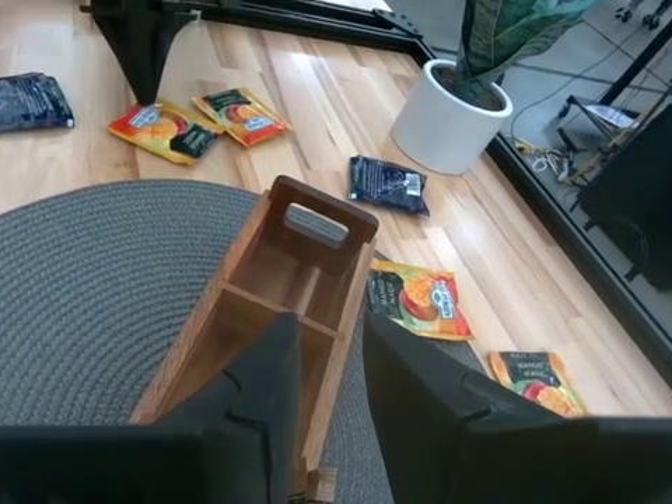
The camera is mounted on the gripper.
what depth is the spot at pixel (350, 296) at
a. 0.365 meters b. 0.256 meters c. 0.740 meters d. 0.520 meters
b
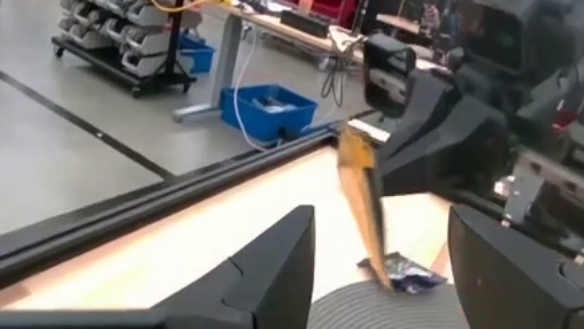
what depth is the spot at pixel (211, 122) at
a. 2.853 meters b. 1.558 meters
a
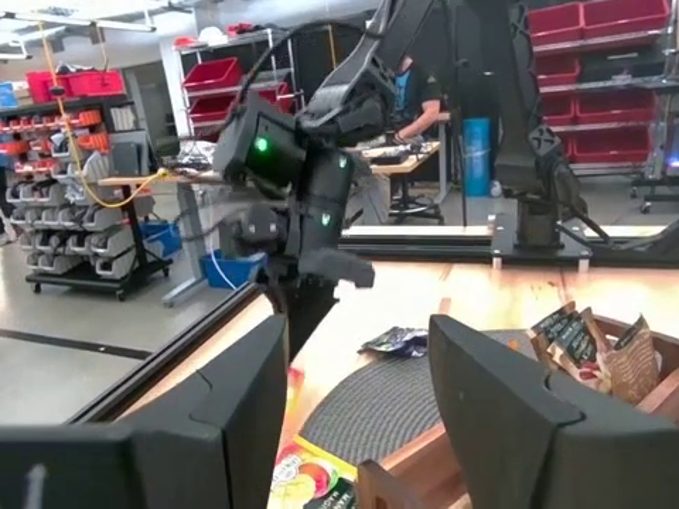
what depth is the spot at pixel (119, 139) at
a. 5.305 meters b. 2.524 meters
b
